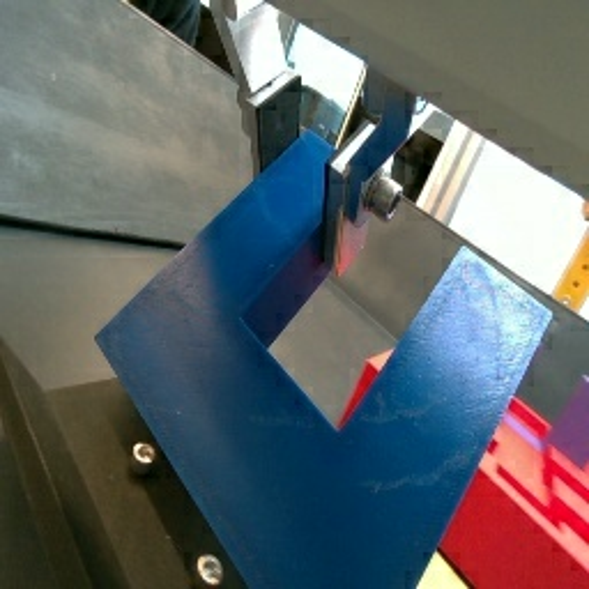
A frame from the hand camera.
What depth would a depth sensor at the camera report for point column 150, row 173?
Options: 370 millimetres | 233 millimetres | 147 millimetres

370 millimetres

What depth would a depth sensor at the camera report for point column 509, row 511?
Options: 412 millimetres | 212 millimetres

212 millimetres

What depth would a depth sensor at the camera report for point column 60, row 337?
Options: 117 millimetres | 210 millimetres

210 millimetres

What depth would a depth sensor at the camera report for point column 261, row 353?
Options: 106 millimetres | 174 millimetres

106 millimetres

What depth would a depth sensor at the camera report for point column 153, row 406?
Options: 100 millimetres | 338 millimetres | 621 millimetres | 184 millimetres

100 millimetres

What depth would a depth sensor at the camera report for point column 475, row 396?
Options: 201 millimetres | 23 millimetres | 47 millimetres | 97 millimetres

97 millimetres

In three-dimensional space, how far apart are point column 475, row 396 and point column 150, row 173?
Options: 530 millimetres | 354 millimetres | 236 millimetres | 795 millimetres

354 millimetres

